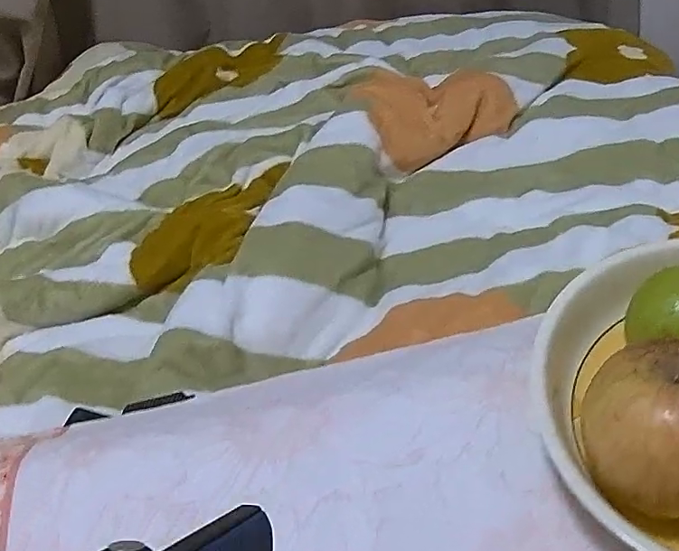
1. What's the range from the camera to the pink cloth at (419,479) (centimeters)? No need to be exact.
27 centimeters
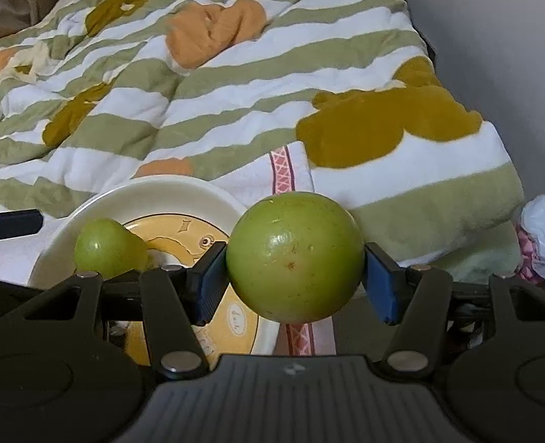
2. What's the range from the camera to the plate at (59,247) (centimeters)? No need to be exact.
28 centimeters
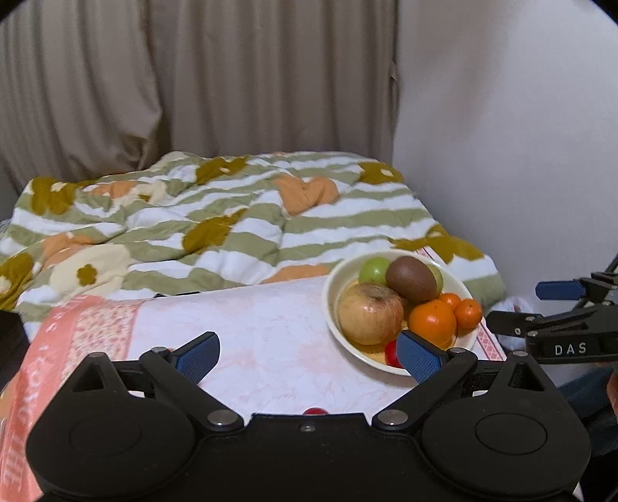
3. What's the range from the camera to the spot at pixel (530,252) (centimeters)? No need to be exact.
63 centimeters
